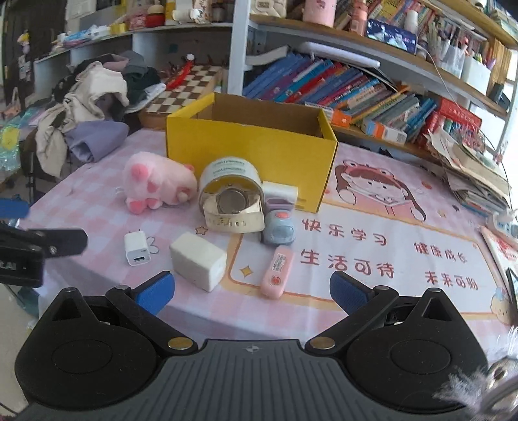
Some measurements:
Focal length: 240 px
Prompt: Is the pink eraser-like case near 277,270 to the right of the small white USB plug or to the left of it, in the image?
Response: right

Prompt: Relative to where the chessboard near 185,89 is in the frame, is the small white USB plug up or down?
Response: down

Prompt: To be at the chessboard near 185,89, must the watch go farther from the camera or closer to it?
Response: farther

Prompt: The big white charger block near 197,261 stays put; if you carried the small blue toy car there, would you move it right or left across the image?
Response: left

Prompt: To get the pink eraser-like case near 277,270 to the open yellow box near 249,152, which way does it have to go in the frame: down or up?
Response: up

Prompt: In the picture, would the pink plush pig be moved right or left to get to the small blue toy car?
Response: right

Prompt: Tell me the move, in the camera's own directions (left/right, up/down, forward/back), that brings the small blue toy car near 279,225 to where the chessboard near 185,89 is. In centimetres, please. No need to be exact.
Response: left by 22, up by 37 and forward by 32

Prompt: Would a robot that picked up the chessboard near 185,89 and carried it to the big white charger block near 197,261 need to move it farther from the camera or closer to the camera?
Response: closer

